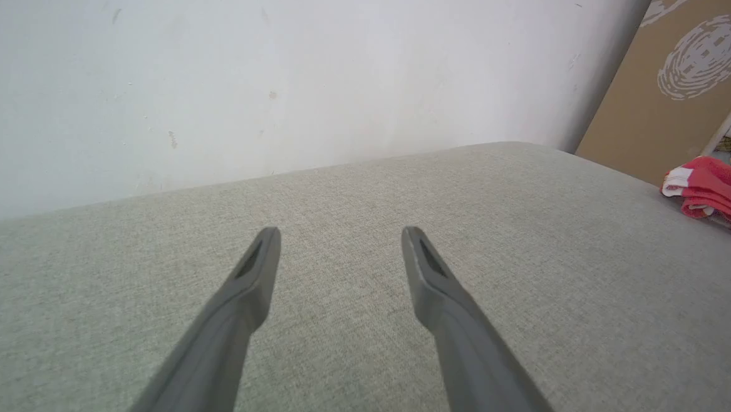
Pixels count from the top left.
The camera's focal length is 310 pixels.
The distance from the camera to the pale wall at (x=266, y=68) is 0.38 m.
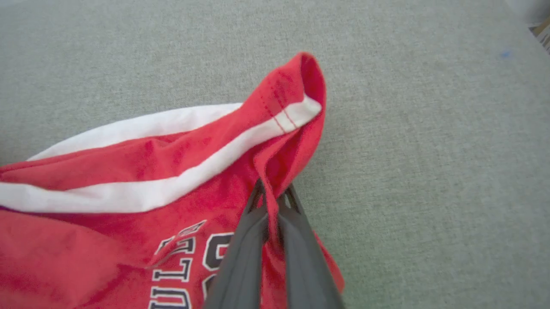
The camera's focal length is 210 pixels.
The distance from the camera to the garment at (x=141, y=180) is 0.12 m.
